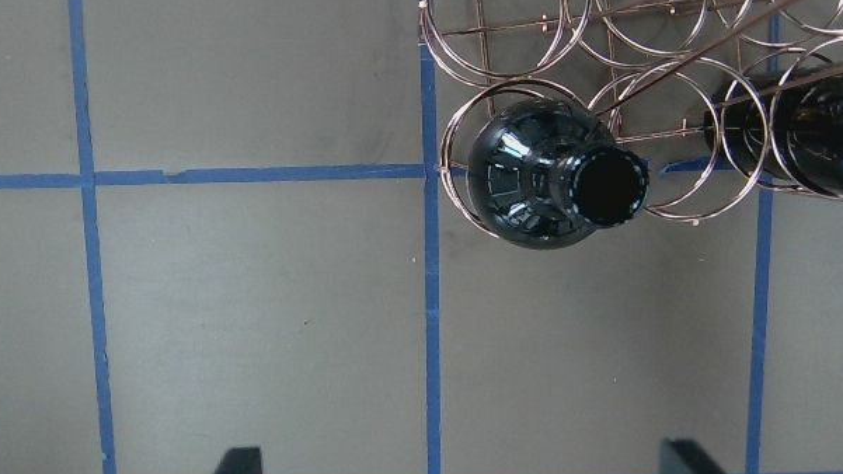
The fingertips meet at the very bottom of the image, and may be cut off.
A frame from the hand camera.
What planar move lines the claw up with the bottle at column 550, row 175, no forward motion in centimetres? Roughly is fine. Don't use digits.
right by four centimetres and up by seven centimetres

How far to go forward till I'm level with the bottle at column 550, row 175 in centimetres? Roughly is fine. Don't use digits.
nine centimetres

